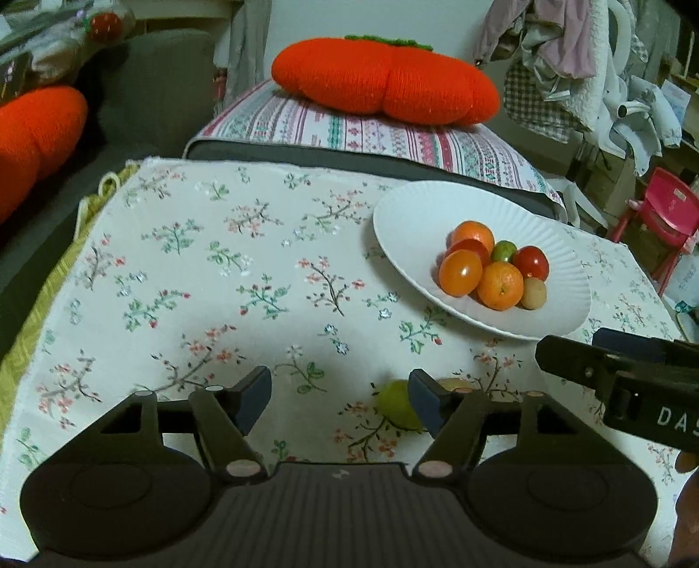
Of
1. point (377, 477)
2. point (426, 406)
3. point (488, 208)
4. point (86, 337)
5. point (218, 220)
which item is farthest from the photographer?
point (488, 208)

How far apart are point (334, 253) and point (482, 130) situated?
0.415m

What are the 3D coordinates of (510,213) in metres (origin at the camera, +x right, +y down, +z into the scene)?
(0.186, -0.094, 0.313)

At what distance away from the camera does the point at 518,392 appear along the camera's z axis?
20.0cm

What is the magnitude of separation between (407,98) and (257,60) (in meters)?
1.513

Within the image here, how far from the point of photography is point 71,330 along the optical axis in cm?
17.6

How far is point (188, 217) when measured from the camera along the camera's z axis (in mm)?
277

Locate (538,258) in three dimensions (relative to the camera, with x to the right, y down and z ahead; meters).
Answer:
(0.170, -0.036, 0.242)

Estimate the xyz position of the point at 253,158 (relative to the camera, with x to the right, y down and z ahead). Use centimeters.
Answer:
(-10.4, -16.8, 35.5)

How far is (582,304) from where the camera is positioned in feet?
0.718

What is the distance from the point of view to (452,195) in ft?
1.052

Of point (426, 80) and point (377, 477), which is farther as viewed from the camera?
point (426, 80)

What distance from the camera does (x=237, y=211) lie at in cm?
29.7

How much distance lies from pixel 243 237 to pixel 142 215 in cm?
10.5

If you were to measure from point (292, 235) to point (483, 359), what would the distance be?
18.8cm

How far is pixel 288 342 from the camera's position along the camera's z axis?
0.682 ft

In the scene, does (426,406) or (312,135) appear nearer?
(426,406)

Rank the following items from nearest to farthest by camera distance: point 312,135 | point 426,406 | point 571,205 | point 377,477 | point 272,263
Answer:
point 377,477, point 426,406, point 272,263, point 312,135, point 571,205

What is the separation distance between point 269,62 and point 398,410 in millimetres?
1916

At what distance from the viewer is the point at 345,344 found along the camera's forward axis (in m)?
0.213

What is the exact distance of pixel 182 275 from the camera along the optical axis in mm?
234

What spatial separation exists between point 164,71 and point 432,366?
482 mm

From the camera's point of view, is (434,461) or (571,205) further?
(571,205)
